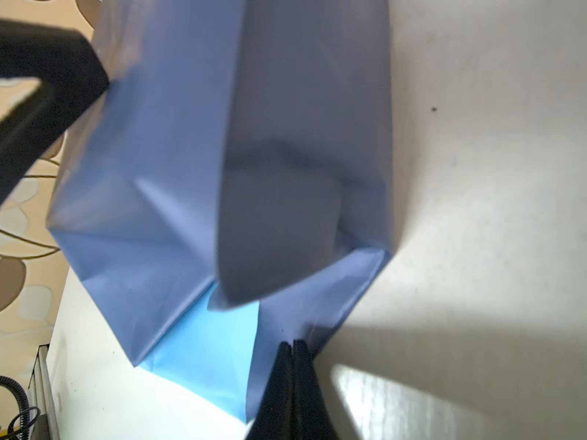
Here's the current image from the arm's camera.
Which of the point at (483, 250) and the point at (87, 381) is the camera farther from?
Answer: the point at (87, 381)
Is the point at (412, 69) out past 5 centimeters from the camera? Answer yes or no.
Answer: yes
If I'm looking through this camera, how far away is the point at (299, 335)? Give it in cm. Round it.
Answer: approx. 10 centimeters
What's the z-distance of the point at (471, 157) from the camera? Give it in cm. Round it.
Answer: approx. 7 centimeters
